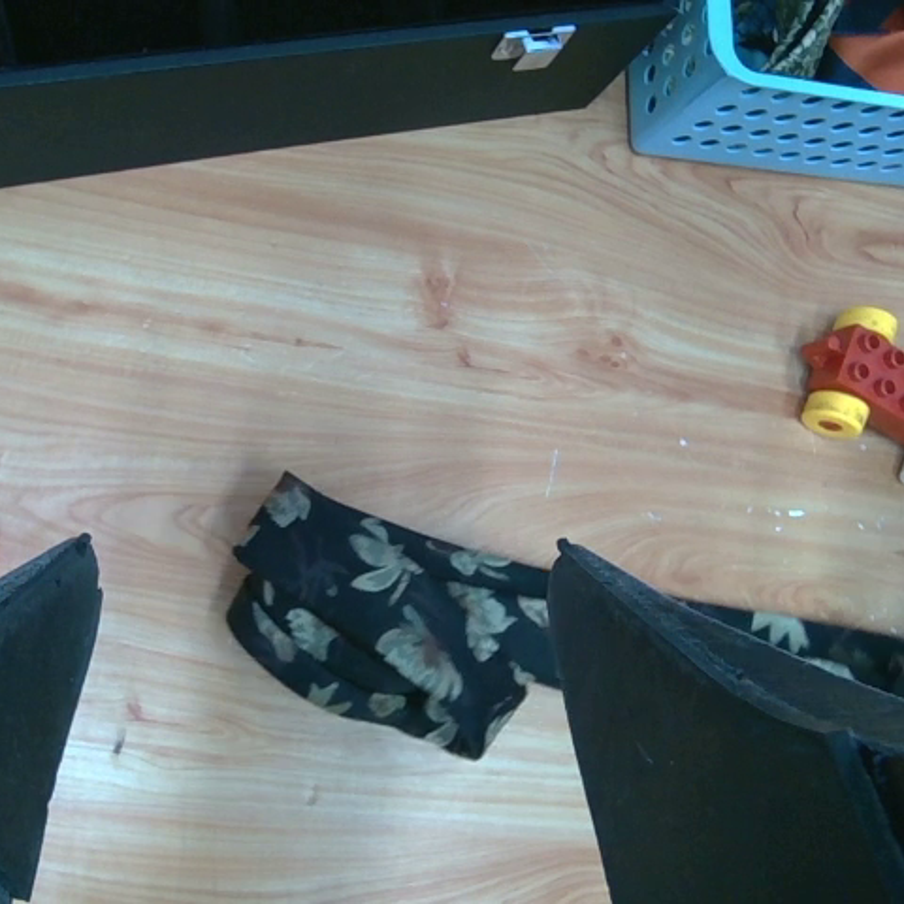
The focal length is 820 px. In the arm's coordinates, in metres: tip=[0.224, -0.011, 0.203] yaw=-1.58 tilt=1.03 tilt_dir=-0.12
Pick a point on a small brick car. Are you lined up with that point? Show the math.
Small brick car: at (903, 387)
Going straight down, the gripper lands at: (234, 559)
Gap right in the image ≈ 0.315 m
Gap up in the image ≈ 0.086 m
Image right, in the arm's axes = (cos(yaw), sin(yaw)) = (cos(-1.58), sin(-1.58)) = (-0.009, -1.000)
Image up, in the arm's axes = (-sin(yaw), cos(yaw)) = (1.000, -0.009)
Move = gap right × image right + gap up × image up = 0.315 × (-0.009, -1.000) + 0.086 × (1.000, -0.009) = (0.083, -0.316) m
New position = tip + move = (0.224, -0.011) + (0.083, -0.316) = (0.307, -0.327) m
Distance to move = √(0.083² + (-0.316)²) = 0.327 m
Lined up (within 0.02 m)? 0.327 ≥ 0.02, so no
